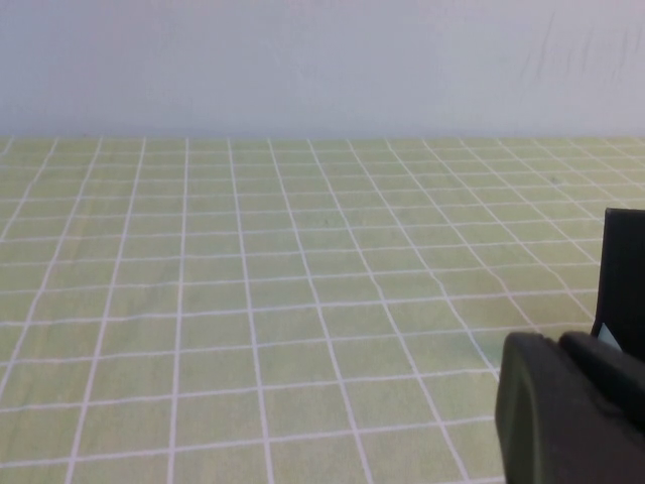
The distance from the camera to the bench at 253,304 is 46.9 centimeters.
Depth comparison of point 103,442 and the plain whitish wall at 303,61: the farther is the plain whitish wall at 303,61.
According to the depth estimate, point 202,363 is 40.5 centimeters from the camera.
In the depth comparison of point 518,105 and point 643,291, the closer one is point 643,291.
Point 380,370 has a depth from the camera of 40.4 centimeters.
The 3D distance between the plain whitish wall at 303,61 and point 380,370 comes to 47.3 centimeters.
